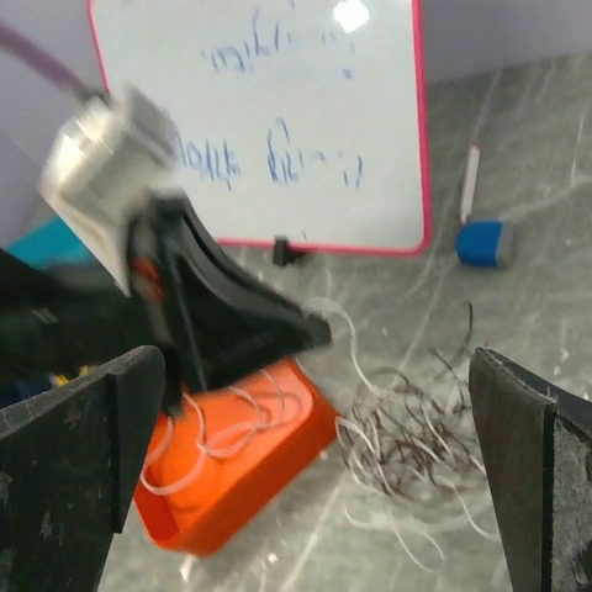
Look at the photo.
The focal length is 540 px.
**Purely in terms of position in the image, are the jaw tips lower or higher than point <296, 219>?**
Lower.

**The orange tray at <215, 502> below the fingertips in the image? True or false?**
True.

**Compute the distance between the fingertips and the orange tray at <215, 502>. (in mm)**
339 millimetres.

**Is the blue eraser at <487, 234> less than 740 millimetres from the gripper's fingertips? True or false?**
True.

